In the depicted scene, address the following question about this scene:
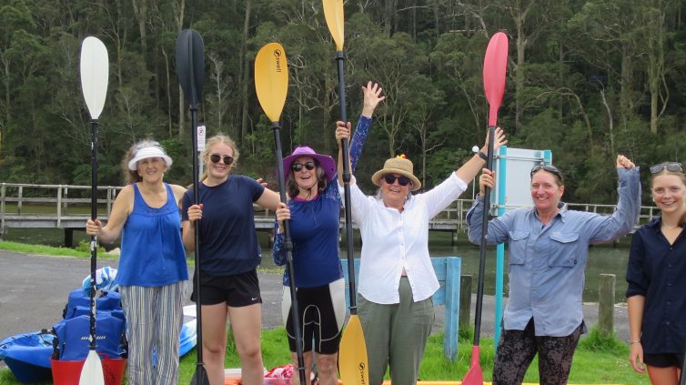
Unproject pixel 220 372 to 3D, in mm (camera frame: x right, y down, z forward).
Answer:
(-686, 1014, 4352)

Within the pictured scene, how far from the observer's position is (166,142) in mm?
41542

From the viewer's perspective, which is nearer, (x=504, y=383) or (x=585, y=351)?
(x=504, y=383)

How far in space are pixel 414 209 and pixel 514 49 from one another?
3889 centimetres

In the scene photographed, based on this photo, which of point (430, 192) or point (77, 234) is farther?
point (77, 234)

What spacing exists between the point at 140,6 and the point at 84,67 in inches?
1695

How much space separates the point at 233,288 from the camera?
4.19 meters

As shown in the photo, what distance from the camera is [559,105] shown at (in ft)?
129

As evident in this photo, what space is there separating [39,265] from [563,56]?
33.7 meters

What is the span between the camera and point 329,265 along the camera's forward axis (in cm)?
404

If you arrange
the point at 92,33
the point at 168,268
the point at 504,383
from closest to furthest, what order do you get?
the point at 504,383 → the point at 168,268 → the point at 92,33

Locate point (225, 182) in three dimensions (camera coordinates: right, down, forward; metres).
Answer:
(-0.64, -0.05, 4.27)

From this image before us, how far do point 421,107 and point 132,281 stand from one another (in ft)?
116

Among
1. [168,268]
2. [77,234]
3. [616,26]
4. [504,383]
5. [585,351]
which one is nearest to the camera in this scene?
[504,383]

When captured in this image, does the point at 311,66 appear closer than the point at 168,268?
No

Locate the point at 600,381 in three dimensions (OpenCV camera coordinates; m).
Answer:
(2.11, 1.55, 6.21)

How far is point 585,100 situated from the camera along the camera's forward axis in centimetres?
4065

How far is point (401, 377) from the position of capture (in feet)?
12.7

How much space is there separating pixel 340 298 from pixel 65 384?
1.78 m

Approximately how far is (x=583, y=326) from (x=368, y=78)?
3408 centimetres

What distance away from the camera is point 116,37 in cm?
4608

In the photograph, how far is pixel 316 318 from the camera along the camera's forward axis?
4.06m

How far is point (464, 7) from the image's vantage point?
4021cm
